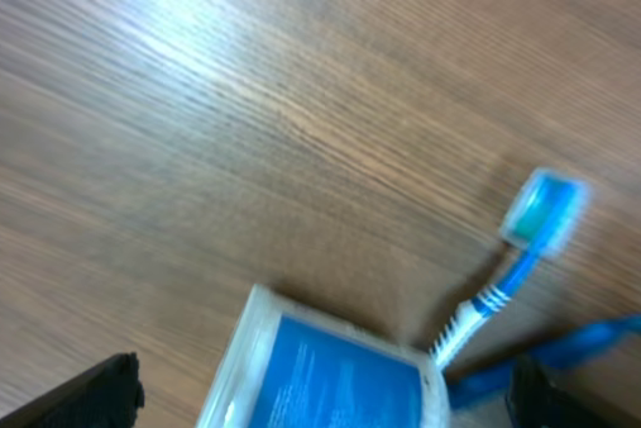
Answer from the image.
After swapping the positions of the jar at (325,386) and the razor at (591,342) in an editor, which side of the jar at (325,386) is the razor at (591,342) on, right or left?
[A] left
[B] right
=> A
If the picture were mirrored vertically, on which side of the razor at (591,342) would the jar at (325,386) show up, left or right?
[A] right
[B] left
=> B
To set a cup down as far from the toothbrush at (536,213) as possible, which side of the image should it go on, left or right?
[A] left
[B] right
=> A
